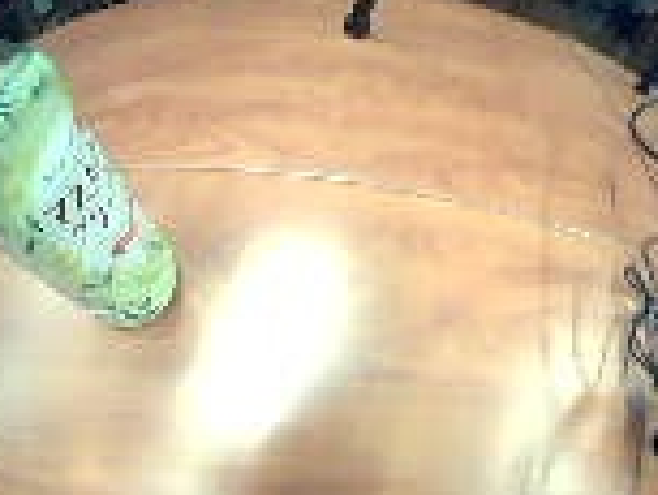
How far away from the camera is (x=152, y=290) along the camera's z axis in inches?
7.78

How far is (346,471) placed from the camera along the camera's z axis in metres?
0.176

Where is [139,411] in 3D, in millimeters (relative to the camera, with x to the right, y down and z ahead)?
(-136, 105, 189)

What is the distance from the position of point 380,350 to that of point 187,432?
0.481 ft

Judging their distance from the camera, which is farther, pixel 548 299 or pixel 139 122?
pixel 139 122

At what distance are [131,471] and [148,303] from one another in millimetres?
121

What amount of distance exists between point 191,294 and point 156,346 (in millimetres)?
45

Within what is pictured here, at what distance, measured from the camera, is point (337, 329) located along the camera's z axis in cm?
21.9

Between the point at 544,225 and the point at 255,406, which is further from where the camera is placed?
the point at 544,225

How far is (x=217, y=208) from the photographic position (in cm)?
26.4

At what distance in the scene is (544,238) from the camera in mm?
264

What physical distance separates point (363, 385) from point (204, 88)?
35.4 cm

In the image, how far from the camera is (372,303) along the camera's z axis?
23.1 centimetres

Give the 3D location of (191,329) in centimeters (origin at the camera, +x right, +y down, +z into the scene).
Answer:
(-10.0, 5.4, 21.9)

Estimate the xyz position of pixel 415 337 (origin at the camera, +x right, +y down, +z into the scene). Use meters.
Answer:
(0.061, 0.063, 0.220)

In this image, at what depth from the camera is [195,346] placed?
21.4cm

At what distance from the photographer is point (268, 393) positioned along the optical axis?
0.199m

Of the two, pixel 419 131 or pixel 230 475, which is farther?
pixel 419 131

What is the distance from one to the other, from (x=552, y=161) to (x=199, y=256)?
0.361 metres

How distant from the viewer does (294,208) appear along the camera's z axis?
26.5cm

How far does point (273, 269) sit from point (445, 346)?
0.453 ft
